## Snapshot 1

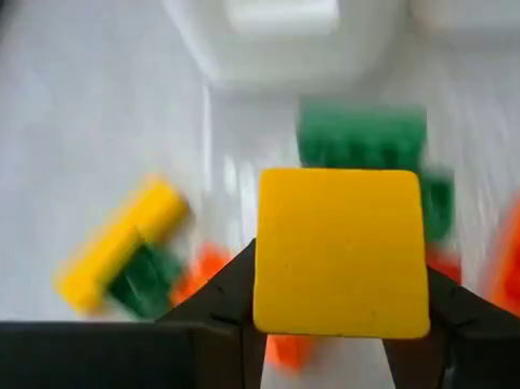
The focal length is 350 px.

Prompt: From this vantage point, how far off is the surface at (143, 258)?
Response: 17.7 cm, roughly.

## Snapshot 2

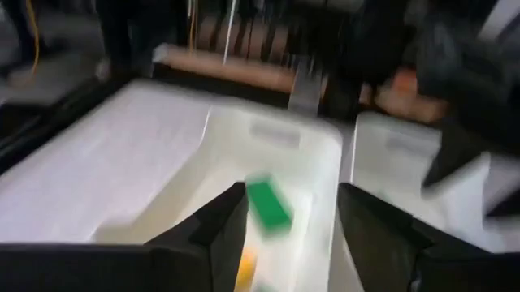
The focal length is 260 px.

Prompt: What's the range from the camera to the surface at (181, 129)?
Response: Estimated at 36.9 cm.

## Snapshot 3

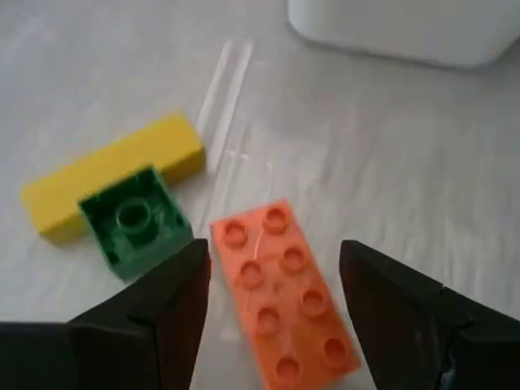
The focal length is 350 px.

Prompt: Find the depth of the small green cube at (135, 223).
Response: Its depth is about 13.3 cm.

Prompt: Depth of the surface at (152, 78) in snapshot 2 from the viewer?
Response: It's 45.7 cm away.

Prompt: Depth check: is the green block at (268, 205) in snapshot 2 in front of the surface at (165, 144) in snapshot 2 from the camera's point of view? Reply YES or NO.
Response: YES.

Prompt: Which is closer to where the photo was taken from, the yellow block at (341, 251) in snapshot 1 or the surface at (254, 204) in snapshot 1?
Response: the yellow block at (341, 251) in snapshot 1

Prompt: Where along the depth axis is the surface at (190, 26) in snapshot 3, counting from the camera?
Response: I'd say 20.8 cm.

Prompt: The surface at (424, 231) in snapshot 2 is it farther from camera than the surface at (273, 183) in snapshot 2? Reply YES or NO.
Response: NO.

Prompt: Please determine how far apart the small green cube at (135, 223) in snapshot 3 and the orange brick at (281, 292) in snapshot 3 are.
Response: Around 6.1 cm, point to point.

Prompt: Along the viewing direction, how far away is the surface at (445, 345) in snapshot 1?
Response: Roughly 5.8 cm from the viewpoint.

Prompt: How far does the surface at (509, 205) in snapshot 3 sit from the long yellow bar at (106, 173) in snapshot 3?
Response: roughly 17.8 cm

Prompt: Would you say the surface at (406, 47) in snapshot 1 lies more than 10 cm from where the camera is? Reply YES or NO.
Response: YES.

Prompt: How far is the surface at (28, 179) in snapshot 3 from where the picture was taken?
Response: Depth: 15.4 cm.

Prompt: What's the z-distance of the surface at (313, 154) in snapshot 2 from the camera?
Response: Roughly 28.3 cm.

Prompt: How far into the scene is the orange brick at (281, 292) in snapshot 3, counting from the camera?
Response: Depth: 11.9 cm.

